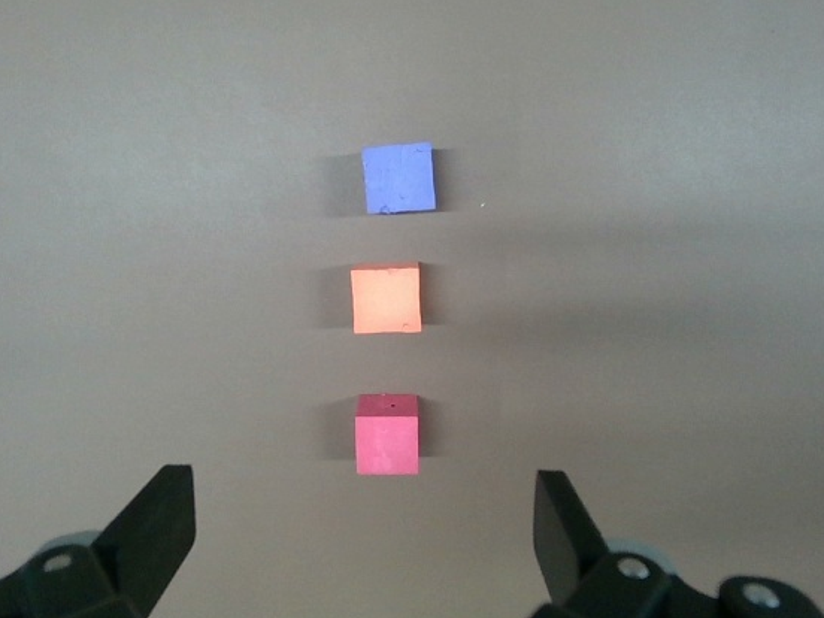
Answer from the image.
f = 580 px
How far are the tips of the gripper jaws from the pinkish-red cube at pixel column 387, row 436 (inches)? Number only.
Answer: 15.7
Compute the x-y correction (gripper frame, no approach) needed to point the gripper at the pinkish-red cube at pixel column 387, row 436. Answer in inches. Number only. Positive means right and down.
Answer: -0.2, 4.6
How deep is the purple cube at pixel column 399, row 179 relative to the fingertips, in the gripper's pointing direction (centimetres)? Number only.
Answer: 36.6
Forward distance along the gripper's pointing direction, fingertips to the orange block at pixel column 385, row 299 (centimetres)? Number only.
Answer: 37.0
